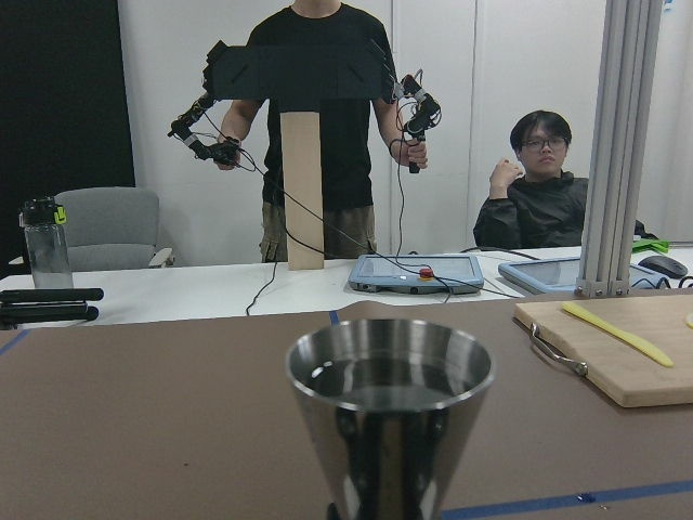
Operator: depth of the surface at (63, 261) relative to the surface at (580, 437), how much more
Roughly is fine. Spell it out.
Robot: fifty-nine centimetres
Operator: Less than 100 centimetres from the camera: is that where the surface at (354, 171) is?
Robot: no
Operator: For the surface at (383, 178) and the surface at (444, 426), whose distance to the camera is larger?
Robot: the surface at (383, 178)
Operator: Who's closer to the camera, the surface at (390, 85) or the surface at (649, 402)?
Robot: the surface at (649, 402)
